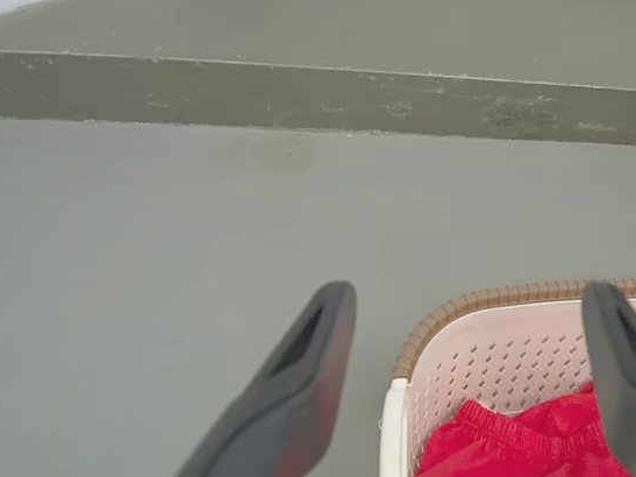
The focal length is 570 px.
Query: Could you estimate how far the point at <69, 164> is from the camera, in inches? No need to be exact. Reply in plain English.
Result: Relative to the camera, the point at <69, 164> sits at a depth of 23 in.
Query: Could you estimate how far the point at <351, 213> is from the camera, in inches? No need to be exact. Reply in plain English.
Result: Relative to the camera, the point at <351, 213> sits at a depth of 21 in.
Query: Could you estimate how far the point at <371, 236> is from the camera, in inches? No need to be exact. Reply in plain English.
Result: Relative to the camera, the point at <371, 236> sits at a depth of 20 in.
